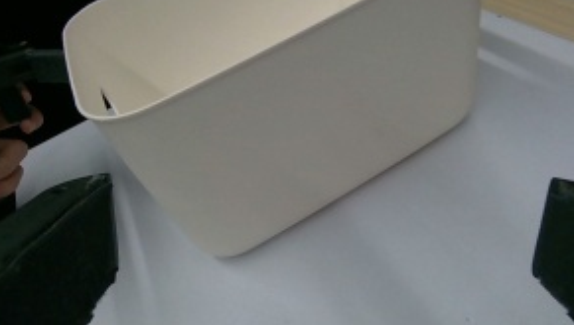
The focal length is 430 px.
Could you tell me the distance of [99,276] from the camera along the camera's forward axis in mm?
76

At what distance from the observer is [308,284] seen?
280mm

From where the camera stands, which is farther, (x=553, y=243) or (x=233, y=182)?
(x=233, y=182)

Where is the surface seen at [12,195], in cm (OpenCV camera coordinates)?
(-25.4, 3.1, 39.2)

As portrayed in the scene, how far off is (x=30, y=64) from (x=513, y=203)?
34.9 cm

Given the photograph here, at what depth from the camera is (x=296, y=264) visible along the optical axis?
29.2 centimetres

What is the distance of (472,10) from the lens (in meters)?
0.260

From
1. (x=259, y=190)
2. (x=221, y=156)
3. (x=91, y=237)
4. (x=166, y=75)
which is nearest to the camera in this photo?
(x=91, y=237)

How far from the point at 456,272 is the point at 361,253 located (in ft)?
0.192

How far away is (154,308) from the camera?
299 mm

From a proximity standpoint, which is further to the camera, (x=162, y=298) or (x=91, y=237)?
(x=162, y=298)

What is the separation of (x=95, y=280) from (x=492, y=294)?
0.760 feet

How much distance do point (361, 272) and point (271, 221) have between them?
67 millimetres

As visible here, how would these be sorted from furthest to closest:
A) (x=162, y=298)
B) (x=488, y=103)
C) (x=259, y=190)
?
(x=488, y=103), (x=162, y=298), (x=259, y=190)

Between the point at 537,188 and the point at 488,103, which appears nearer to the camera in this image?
the point at 537,188

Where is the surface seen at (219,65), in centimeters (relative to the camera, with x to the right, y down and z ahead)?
(-6.2, -9.0, 39.7)

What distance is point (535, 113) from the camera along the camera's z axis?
1.056 feet

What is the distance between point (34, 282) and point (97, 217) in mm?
16

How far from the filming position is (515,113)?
0.328 meters

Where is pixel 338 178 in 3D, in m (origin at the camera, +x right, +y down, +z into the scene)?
(0.035, 0.011, 0.292)

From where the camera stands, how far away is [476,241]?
26.8cm

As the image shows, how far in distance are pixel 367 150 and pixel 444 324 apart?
0.114 m

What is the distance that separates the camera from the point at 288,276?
0.942 ft
